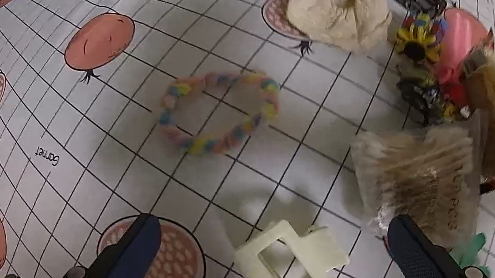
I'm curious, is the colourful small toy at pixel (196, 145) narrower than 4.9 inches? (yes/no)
yes
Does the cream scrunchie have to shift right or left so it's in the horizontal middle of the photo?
left
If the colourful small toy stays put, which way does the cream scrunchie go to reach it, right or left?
left
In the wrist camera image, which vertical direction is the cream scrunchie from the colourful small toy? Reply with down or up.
up
